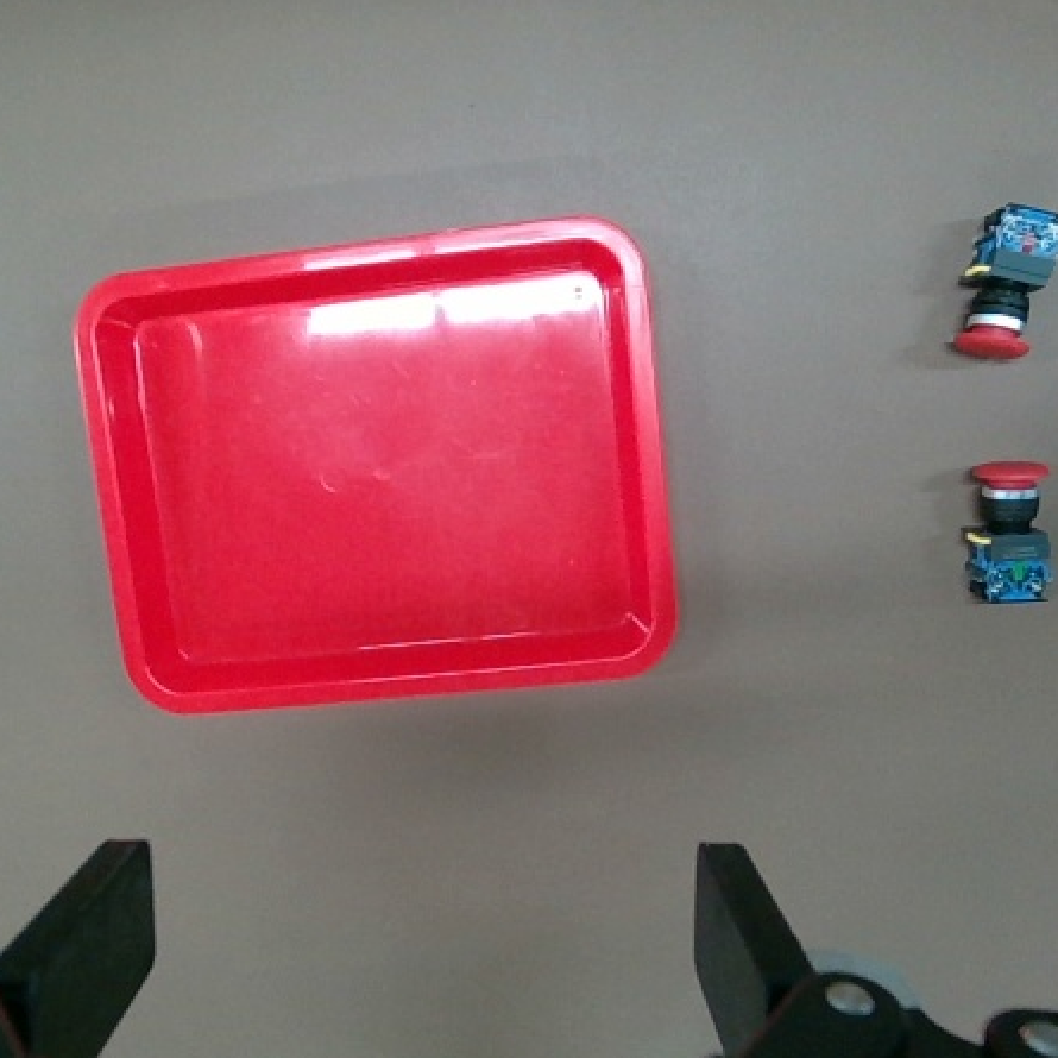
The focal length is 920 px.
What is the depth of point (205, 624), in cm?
57.7
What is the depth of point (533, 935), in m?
0.587
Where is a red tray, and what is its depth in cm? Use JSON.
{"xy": [379, 455], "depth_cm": 55.7}
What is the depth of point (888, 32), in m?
0.511
